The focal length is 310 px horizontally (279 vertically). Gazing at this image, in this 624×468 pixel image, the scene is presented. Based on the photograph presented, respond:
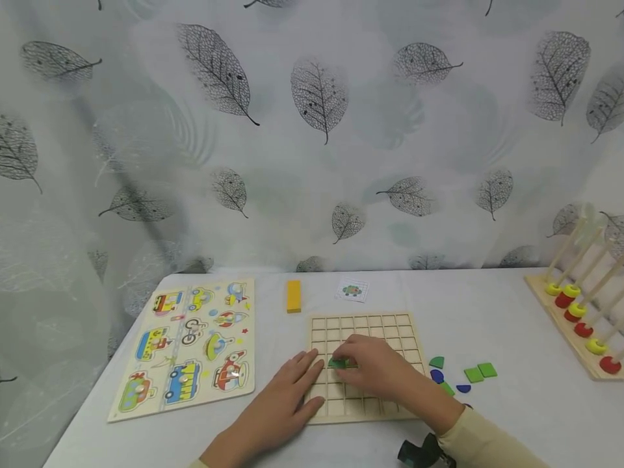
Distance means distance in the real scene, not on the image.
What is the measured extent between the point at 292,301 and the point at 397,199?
339 millimetres

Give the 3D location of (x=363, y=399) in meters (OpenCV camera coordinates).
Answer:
(0.088, 0.307, 0.507)

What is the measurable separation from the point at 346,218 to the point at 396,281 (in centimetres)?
21.8

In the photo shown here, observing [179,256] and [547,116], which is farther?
[179,256]

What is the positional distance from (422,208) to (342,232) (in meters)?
0.19

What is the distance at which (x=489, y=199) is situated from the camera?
0.64 m

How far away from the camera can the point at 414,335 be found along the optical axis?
59.2 cm

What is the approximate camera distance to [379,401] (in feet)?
1.64

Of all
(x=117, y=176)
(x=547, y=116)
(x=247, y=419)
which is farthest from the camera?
(x=117, y=176)

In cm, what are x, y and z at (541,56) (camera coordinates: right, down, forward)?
(38.1, -32.8, 46.9)

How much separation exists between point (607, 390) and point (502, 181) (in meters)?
0.46

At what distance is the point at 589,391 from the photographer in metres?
0.48

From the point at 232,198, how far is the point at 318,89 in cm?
31.0

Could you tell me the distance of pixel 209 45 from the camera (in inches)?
20.06

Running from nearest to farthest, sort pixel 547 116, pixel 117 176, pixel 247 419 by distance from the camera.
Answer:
pixel 247 419, pixel 547 116, pixel 117 176

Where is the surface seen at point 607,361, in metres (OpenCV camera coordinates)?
(0.524, 0.252, 0.487)

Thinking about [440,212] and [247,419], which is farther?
[440,212]

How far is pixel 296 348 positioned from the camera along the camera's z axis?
595mm

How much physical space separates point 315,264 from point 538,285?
0.53 metres

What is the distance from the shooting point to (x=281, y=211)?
2.270 ft

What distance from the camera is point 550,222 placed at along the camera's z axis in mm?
665

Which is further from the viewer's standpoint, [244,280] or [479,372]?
[244,280]

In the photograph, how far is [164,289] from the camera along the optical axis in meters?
0.76
